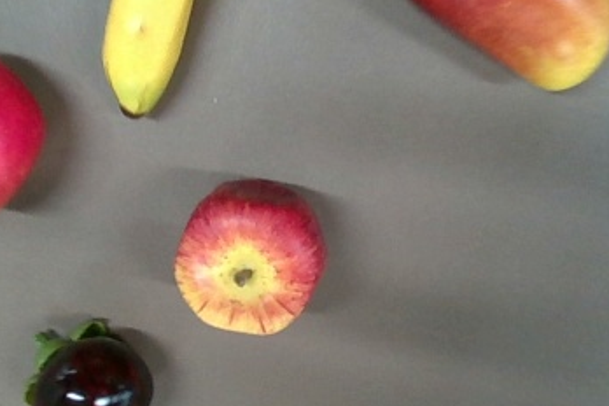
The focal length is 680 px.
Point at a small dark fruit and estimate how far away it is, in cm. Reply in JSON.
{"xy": [88, 396], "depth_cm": 33.2}
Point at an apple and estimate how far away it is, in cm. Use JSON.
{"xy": [251, 256], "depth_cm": 29.2}
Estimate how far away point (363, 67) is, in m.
0.33
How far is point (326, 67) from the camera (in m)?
0.33
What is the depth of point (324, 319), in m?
0.36
